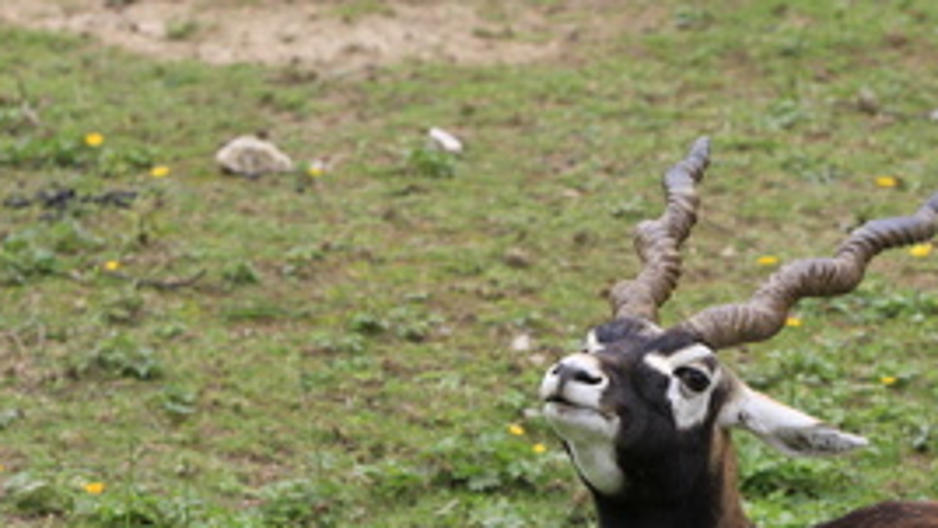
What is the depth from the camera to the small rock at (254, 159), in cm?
1108.2
